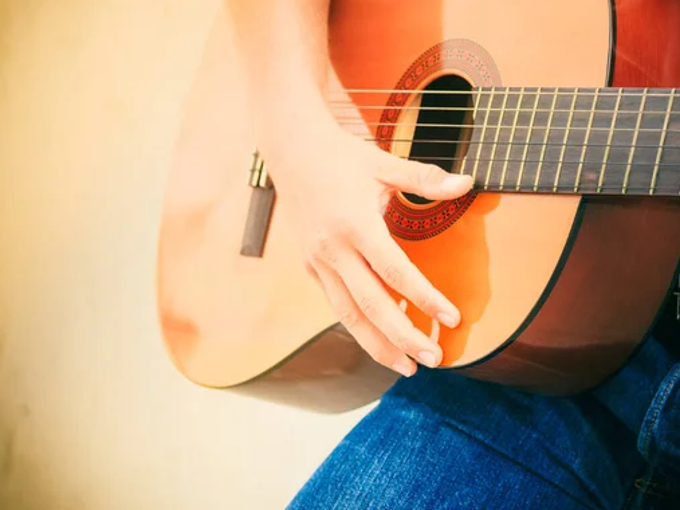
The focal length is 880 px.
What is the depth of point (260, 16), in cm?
61.8
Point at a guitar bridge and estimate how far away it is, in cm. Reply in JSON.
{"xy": [258, 208], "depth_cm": 64.2}
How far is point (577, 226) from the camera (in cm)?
46.0
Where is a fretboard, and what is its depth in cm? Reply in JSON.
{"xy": [620, 141], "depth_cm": 45.5}
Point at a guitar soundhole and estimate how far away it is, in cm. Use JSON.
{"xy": [443, 126], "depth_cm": 54.0}
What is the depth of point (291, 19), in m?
0.596
